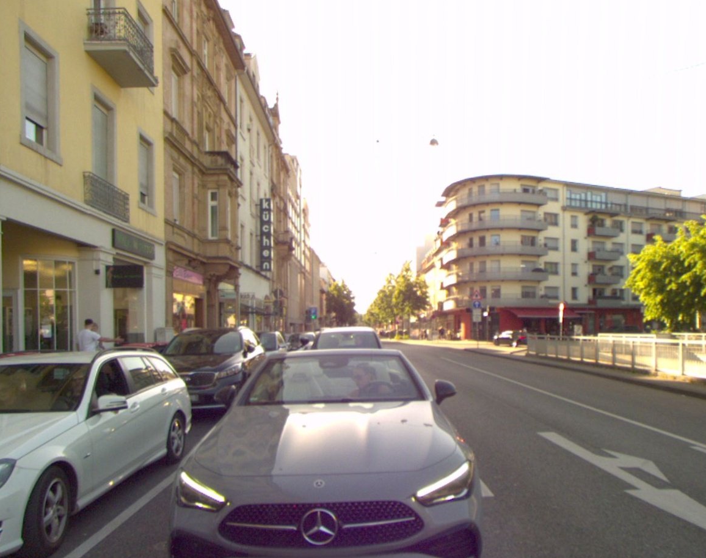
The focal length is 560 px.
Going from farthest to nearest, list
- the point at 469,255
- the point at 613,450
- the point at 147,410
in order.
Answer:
the point at 469,255, the point at 613,450, the point at 147,410

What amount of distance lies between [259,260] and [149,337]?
1952cm

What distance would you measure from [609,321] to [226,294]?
5482 cm

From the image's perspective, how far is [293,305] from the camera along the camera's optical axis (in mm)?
56308

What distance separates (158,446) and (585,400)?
9.90 m

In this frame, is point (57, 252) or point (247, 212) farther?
point (247, 212)

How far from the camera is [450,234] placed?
216ft

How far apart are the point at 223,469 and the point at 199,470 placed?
0.62 feet

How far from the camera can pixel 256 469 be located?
10.5 ft

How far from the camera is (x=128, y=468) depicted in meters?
5.24

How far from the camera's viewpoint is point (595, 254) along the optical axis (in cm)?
6501

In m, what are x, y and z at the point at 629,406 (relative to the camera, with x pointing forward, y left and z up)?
(11.39, -5.84, -2.71)

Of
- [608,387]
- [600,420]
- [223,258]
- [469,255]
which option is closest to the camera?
[600,420]

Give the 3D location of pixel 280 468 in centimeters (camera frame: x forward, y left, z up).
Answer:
(314, 42, -110)

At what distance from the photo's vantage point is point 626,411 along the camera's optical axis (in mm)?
10820

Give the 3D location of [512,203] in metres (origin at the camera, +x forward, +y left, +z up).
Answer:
(61.77, -17.48, 8.03)

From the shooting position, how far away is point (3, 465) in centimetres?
380

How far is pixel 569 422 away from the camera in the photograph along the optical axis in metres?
9.44

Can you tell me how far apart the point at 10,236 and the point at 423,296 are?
224 ft

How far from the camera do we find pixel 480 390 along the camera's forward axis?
1403cm

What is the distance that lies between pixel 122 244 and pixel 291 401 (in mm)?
12217

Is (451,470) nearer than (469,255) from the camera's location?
Yes

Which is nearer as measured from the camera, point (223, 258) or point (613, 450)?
point (613, 450)
